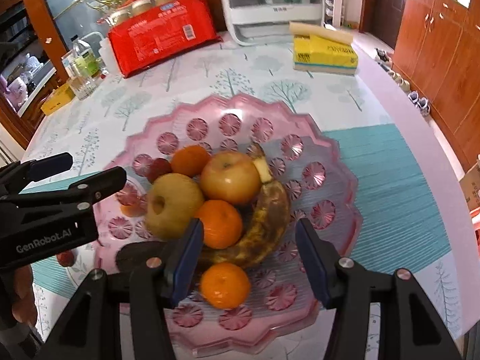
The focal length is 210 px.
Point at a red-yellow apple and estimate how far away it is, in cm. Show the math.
Position in the image: (230, 177)
Edge pixels: (202, 170), (261, 184)
Size in pixels = √((261 - 202)² + (184 - 170)²) = 61 px
Physical size ≈ 6.0 cm
Distance = focal length × physical size / size in pixels = 210 × 6.0 / 61 = 20.7 cm
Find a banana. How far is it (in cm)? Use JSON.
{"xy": [269, 221], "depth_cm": 18.1}
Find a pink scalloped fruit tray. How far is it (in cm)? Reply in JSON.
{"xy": [303, 159], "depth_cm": 21.7}
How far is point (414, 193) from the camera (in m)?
0.219
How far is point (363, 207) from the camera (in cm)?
22.2
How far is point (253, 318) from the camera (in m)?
0.134
